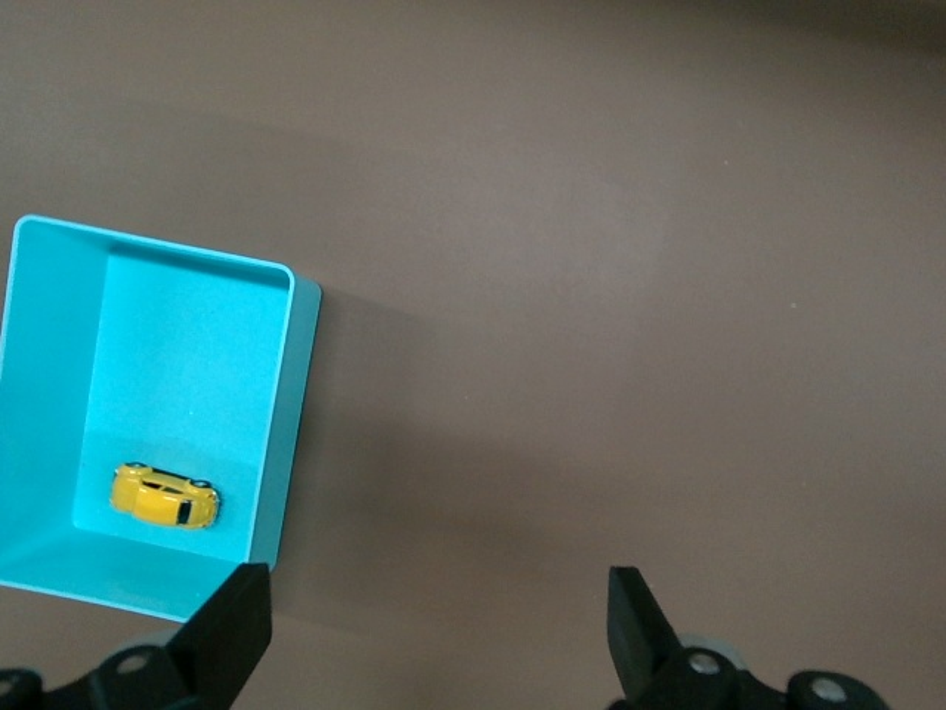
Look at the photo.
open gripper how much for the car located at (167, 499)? 5.3 centimetres
